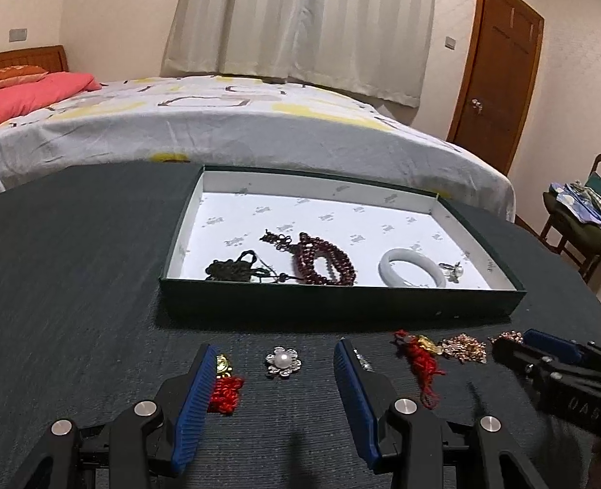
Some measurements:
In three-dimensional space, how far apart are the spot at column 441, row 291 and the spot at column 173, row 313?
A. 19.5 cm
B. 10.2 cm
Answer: A
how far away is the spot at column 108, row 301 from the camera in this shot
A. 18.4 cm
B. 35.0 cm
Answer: A
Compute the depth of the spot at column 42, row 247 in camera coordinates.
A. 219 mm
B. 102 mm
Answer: A
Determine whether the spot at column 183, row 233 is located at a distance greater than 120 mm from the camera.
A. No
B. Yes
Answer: B
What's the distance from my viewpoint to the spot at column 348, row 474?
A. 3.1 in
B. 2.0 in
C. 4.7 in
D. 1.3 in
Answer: C
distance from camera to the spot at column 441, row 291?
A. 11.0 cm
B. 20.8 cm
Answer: B
